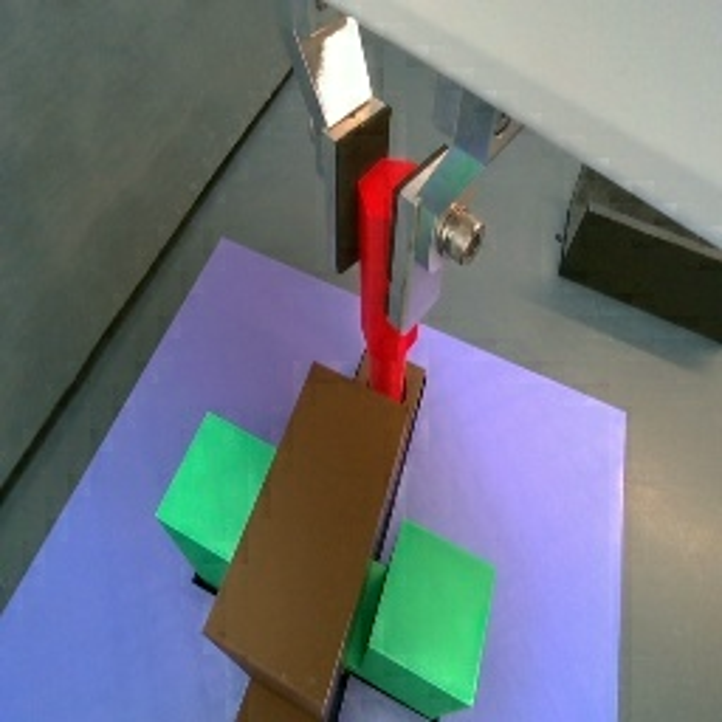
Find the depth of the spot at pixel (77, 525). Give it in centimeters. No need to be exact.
19
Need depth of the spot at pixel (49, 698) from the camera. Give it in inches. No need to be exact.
6
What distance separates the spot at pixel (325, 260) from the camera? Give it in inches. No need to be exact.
13
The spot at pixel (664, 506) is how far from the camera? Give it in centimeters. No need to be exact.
26
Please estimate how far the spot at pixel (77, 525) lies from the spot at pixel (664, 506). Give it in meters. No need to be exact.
0.31
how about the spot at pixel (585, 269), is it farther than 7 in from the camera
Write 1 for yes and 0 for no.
1
